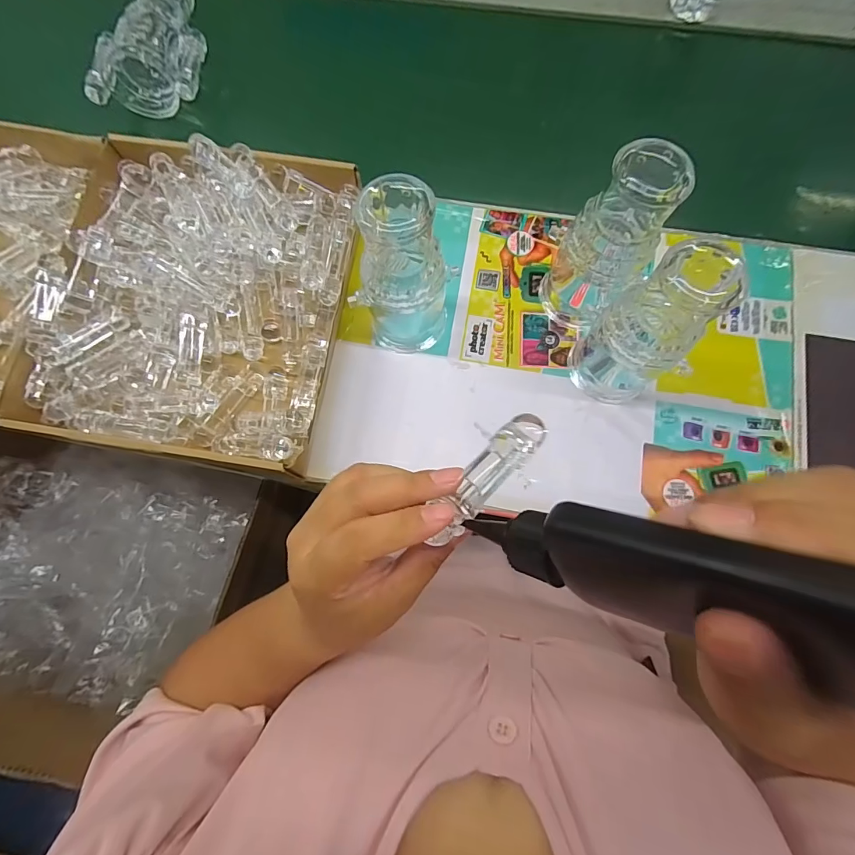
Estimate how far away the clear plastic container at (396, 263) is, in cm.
37.6
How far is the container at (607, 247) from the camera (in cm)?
37.4
